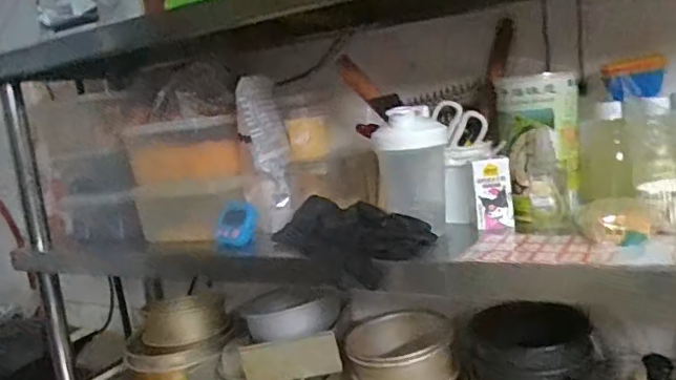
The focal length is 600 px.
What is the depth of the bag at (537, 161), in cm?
75.4
